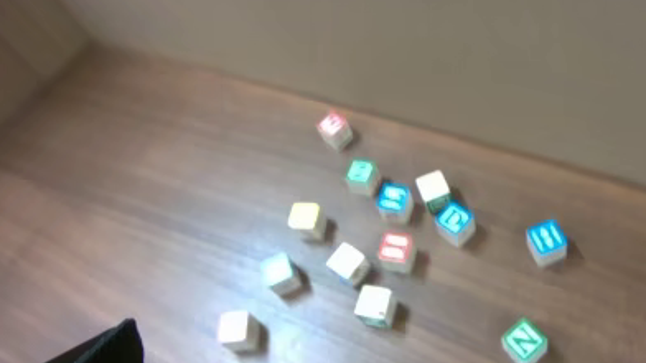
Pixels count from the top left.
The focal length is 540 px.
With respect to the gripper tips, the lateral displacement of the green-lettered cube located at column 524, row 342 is 10.8 cm to the right.
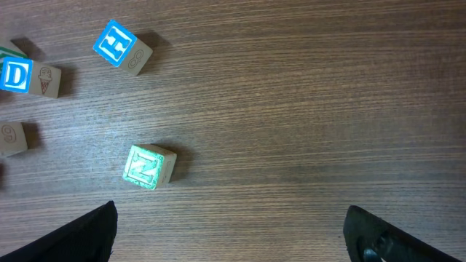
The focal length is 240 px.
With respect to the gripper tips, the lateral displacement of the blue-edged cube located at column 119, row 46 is 9.2 cm to the left.
